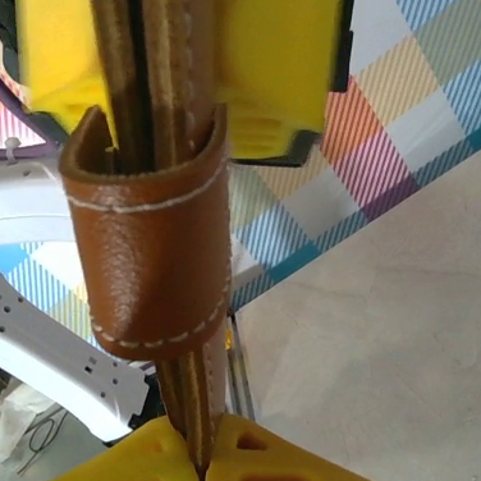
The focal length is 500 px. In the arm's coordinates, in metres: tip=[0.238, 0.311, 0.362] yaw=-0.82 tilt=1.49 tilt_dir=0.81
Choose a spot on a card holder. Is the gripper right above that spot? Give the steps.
Card holder: at (156, 246)
Where the gripper would land: below the image
Offset right in the image ≈ 0.024 m
Offset up in the image ≈ -0.011 m (measured in the arm's xy plane; from this camera angle, the point appears above the landing spot)
Image right, in the arm's axes = (cos(yaw), sin(yaw)) = (cos(-0.82), sin(-0.82)) = (0.682, -0.731)
Image up, in the arm's axes = (-sin(yaw), cos(yaw)) = (0.731, 0.682)
Move = offset right · image right + offset up · image up = 0.024 · (0.682, -0.731) + (-0.011) · (0.731, 0.682) = (0.008, -0.025) m
New position = tip + move = (0.238, 0.311) + (0.008, -0.025) = (0.246, 0.286) m
Distance to move = √(0.008² + (-0.025)²) = 0.026 m
Lined up (within 0.02 m)? 0.026 ≥ 0.02, so no
